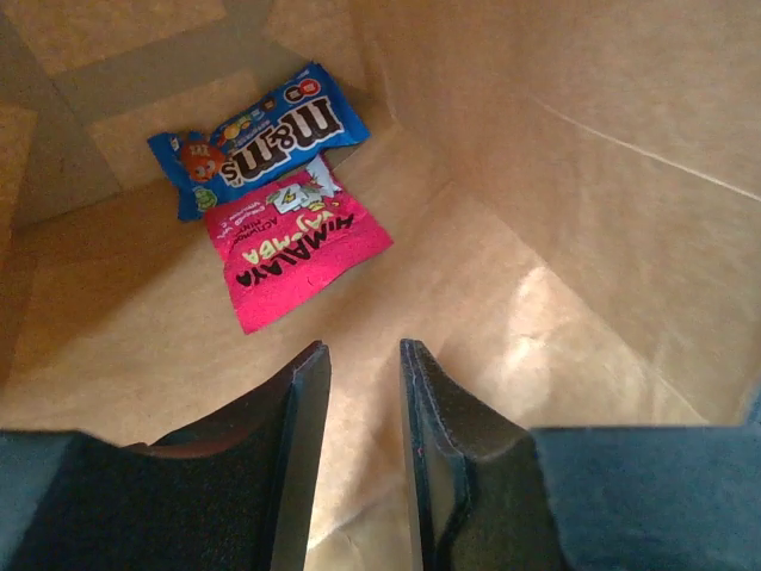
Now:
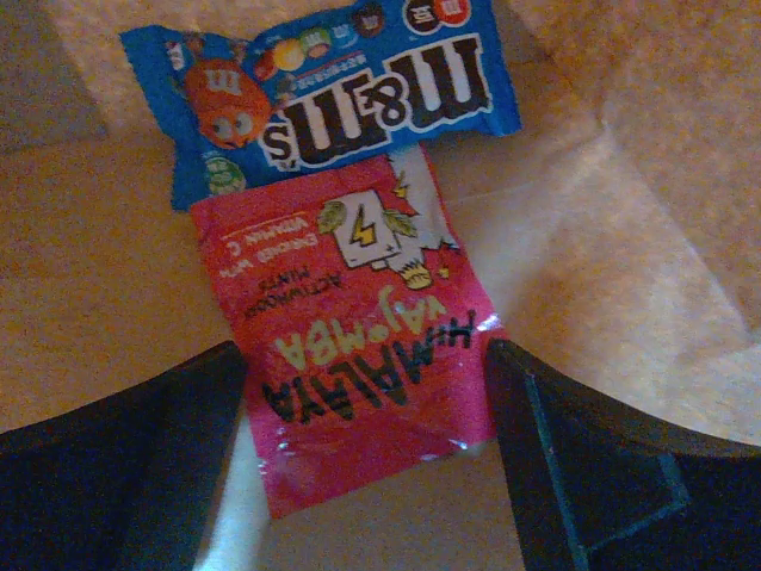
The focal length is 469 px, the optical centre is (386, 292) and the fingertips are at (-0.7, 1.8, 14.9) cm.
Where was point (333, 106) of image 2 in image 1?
[256, 148]
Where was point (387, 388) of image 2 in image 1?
[300, 255]
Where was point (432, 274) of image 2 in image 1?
[327, 204]
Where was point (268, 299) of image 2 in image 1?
[239, 237]
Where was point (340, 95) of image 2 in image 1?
[259, 142]
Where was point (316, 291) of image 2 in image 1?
[264, 228]
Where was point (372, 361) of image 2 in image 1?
[293, 247]
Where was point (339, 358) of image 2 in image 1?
[276, 252]
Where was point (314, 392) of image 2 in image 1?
[262, 270]
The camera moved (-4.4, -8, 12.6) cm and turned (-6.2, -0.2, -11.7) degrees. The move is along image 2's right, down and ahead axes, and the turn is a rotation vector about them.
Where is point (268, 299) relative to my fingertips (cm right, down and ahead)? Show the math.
In image 1: (239, 237)
Lens distortion: small
With the camera's turn undone = (239, 237) rotated by (6.2, 0.2, 11.7) degrees = (257, 156)
Disparity in y = 156 - 299 = -143 px
Pixels from centre = 156 - 292 = -136 px
Depth = (focal length × move down - pixels from centre × move ahead) / disparity = (469 × (-8) - (-136) × 12.6) / (-143) = (-3752 - (-1713.6)) / (-143) = -2038.4 / (-143) = 14.3 cm
Right of the camera = (x - centre x) × depth / focal length = (268 - 386) × 14.3 / 469 = -3.6 cm
Down from the camera = (y - centre y) × depth / focal length = (299 - 292) × 14.3 / 469 = 0.2 cm
Offset = (right, down, depth) - fingertips = (-3.6, 0.2, 14.3) - (-0.7, 1.8, 14.9) = (-2.9, -1.6, -0.6) cm
Between the fingers? maybe
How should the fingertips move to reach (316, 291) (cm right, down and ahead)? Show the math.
In image 1: (264, 228)
Lens distortion: small
With the camera's turn undone = (264, 228) rotated by (6.2, 0.2, 11.7) degrees = (284, 152)
Disparity in y = 152 - 291 = -139 px
Pixels from centre = 152 - 292 = -140 px
Depth = (focal length × move down - pixels from centre × move ahead) / disparity = (469 × (-8) - (-140) × 12.6) / (-139) = (-3752 - (-1764)) / (-139) = -1988 / (-139) = 14.3 cm
Right of the camera = (x - centre x) × depth / focal length = (316 - 386) × 14.3 / 469 = -2.1 cm
Down from the camera = (y - centre y) × depth / focal length = (291 - 292) × 14.3 / 469 = 0.0 cm
Offset = (right, down, depth) - fingertips = (-2.1, 0.0, 14.3) - (-0.7, 1.8, 14.9) = (-1.4, -1.8, -0.6) cm
Between the fingers? maybe
